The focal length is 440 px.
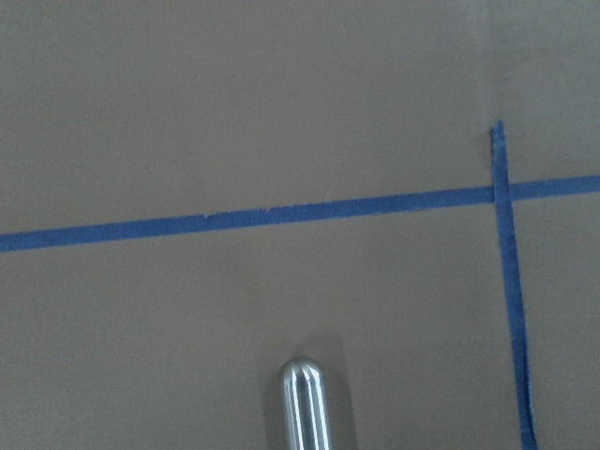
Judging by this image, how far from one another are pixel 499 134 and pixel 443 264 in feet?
0.26

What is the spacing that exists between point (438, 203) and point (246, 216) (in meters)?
0.11

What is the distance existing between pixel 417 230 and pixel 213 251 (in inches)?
4.53

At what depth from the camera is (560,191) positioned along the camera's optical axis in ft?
0.81

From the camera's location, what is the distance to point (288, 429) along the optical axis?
0.793ft

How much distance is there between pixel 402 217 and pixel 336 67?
0.302ft

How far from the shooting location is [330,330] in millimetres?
244

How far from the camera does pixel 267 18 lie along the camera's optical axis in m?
0.24

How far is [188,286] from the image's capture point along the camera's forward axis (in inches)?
9.53

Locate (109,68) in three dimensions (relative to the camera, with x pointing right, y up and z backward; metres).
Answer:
(-0.106, 0.088, -0.242)

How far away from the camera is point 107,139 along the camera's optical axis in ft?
0.79

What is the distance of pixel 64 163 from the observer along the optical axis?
24.1cm

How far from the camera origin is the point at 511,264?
0.809 ft

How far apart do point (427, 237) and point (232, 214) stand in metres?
0.11

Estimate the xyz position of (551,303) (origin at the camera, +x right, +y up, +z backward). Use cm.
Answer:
(14.3, -4.3, -24.7)

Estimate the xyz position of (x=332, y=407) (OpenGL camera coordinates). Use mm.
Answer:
(18, -100, -243)

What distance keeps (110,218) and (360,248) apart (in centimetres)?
14.0

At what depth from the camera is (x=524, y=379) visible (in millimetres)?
246
